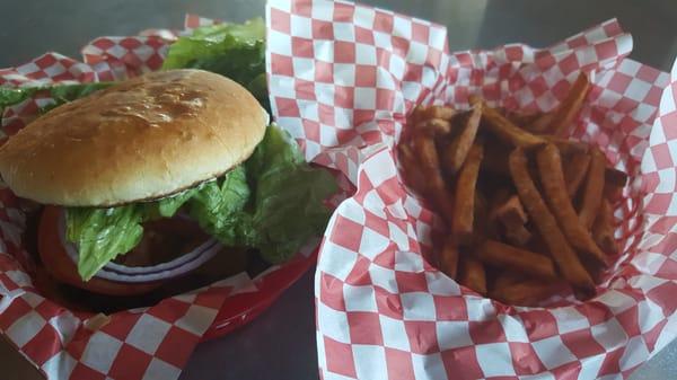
Prompt: how far away is the red onion slice @ <147, 271> from the camera in this shot
Measure in cm. Return JSON.
Response: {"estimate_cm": 45.7}

Prompt: What's the depth to the french fry @ <547, 223> in cm? Return JSON.
Response: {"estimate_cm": 46.2}

Prompt: The green lettuce @ <222, 208> is how far from the camera in cm? Return JSON.
Response: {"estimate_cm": 45.3}

Prompt: hey which is further back, point <419, 284> or point <357, 125>
Return JSON.
Response: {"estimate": "point <357, 125>"}

Prompt: What distance separates the pile of fries from the camera in cm? Return JSON.
Response: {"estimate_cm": 46.8}

Prompt: camera to point <511, 280> distance pls
Measure in cm. Return JSON.
Response: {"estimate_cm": 46.0}

